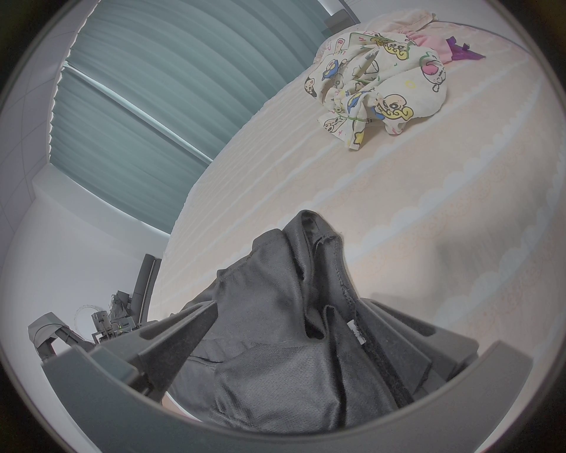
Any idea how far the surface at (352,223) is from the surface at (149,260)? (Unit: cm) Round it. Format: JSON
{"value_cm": 259}
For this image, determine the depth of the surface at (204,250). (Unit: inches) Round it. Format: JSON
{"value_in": 14}
